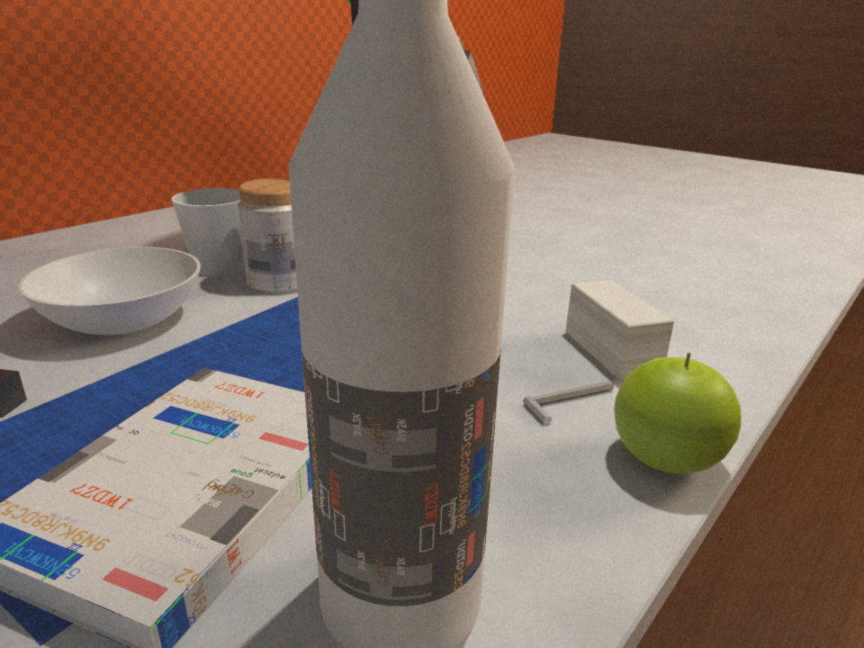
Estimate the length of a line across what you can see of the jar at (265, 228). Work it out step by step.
Actual span ≈ 12.6 cm
Endpoints: (262, 179), (270, 292)
Span in pixels = sqrt((270 - 262)^2 + (292 - 179)^2) = 113 px
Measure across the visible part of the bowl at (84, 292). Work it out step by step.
Actual span ≈ 15.4 cm
Endpoints: (24, 296), (193, 287)
Span in pixels = sqrt((193 - 24)^2 + (296 - 287)^2) = 169 px
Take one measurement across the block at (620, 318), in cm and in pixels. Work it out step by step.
Actual span ≈ 6.8 cm
Endpoints: (594, 358), (635, 296)
Span in pixels = sqrt((635 - 594)^2 + (358 - 296)^2) = 74 px
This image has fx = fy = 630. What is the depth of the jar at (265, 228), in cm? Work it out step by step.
Depth = focal length * actual span / span in pixels = 630 * 12.6 / 113 = 70.2 cm
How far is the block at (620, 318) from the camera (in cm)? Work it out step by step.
Depth = focal length * actual span / span in pixels = 630 * 6.8 / 74 = 57.9 cm
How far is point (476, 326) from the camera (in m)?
0.243
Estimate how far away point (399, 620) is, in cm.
29.5
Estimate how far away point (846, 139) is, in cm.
335.4
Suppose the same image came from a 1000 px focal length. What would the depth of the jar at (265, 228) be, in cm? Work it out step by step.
Depth = focal length * actual span / span in pixels = 1000 * 12.6 / 113 = 111.5 cm
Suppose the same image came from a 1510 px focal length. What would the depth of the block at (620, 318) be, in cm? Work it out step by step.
Depth = focal length * actual span / span in pixels = 1510 * 6.8 / 74 = 138.8 cm
